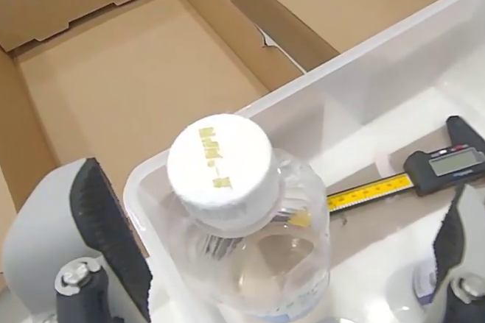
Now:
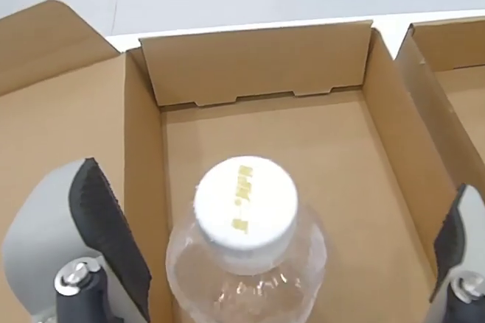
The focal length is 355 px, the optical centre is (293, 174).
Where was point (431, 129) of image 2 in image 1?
out of view
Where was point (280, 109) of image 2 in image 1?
[109, 20]
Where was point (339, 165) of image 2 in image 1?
[166, 39]
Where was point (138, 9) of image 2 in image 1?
hidden
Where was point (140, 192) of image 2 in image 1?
out of view
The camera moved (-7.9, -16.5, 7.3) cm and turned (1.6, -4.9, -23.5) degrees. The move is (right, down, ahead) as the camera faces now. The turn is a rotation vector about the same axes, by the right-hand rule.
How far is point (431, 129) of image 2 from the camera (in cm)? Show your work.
Same point in image 1: out of view, so can't triangulate
Estimated depth ≈ 31.3 cm
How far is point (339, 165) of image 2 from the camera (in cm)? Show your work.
Same point in image 1: (166, 39)
Lens distortion: small
Corrected for the turn = (166, 39) rotated by (-1.6, 4.9, 23.5) degrees = (259, 20)
Disparity in y = 20 − 165 = -145 px
Pixels from centre = 20 − 174 = -154 px
Depth = (focal length × move down − pixels from centre × move ahead) ÷ disparity = (355 × (-16.5) − (-154) × 7.3) ÷ (-145) = (-5857.5 − (-1124.2)) ÷ (-145) = -4733.3 ÷ (-145) = 32.6 cm
